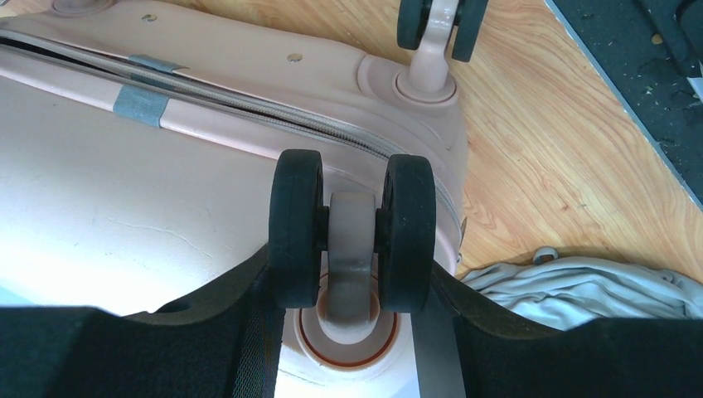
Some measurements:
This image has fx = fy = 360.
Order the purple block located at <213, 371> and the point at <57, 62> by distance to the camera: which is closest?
not in the image

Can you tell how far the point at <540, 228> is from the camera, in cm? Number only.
38.9

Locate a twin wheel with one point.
<408, 235>

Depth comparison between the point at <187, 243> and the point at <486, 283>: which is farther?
point at <486, 283>

